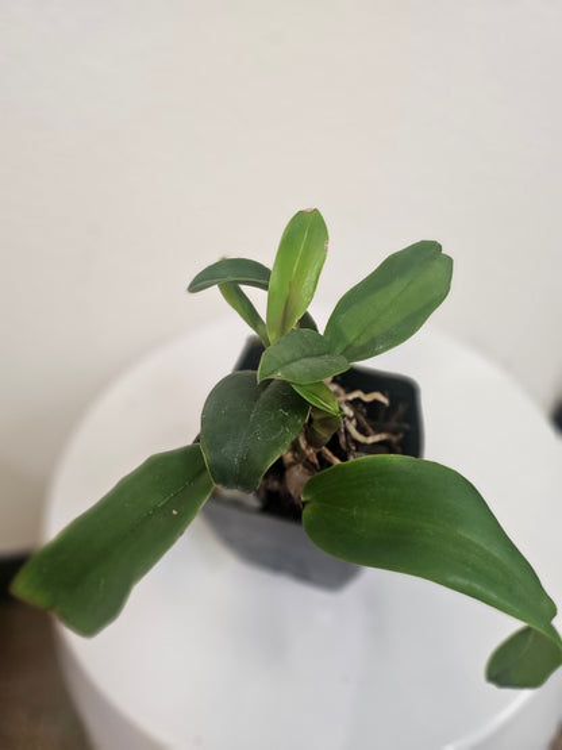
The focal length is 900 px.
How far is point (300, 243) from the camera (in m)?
0.33
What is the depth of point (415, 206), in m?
0.52
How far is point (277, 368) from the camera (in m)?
0.29
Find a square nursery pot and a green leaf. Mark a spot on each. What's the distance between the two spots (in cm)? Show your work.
Square nursery pot: at (281, 519), depth ≈ 37.2 cm
Green leaf: at (422, 531), depth ≈ 29.3 cm
Difference across the image ≈ 4.7 cm
Depth difference = 37.2 − 29.3 = 7.9 cm
Total distance = √(difference across the image² + depth difference²) = √(4.7² + 7.9²) = 9.2 cm
